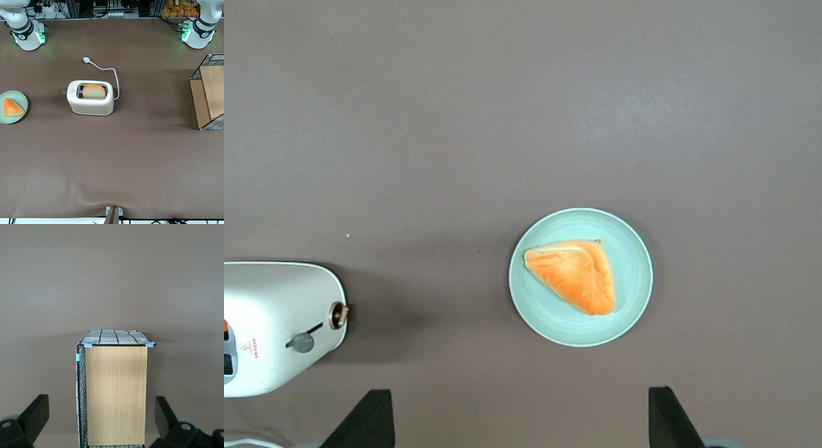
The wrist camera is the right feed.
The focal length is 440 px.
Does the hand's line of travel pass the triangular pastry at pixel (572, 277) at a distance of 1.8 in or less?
No
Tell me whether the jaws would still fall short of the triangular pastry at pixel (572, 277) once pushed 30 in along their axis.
No
